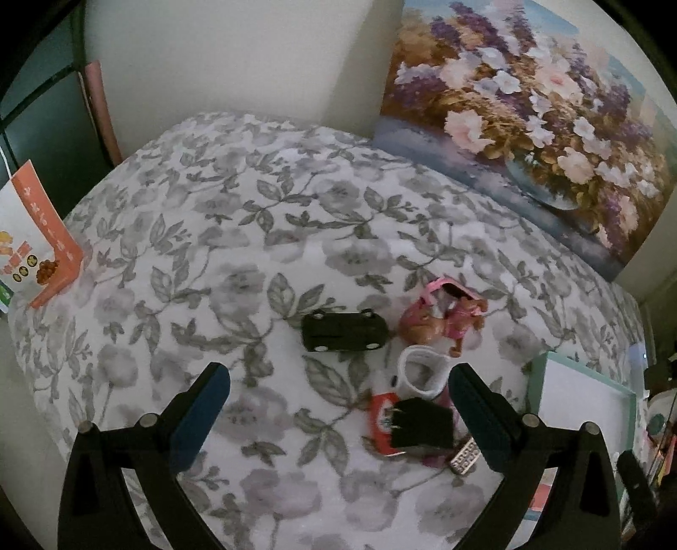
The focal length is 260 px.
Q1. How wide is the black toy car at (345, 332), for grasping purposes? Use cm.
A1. 3.4 centimeters or so.

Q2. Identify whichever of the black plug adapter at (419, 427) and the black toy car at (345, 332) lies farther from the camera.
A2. That would be the black toy car.

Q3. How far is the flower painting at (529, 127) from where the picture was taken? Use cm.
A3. About 26.4 centimeters.

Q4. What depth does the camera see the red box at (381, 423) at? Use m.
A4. It's about 0.187 meters away.

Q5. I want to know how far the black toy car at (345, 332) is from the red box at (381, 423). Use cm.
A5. I'd say 8.2 centimeters.

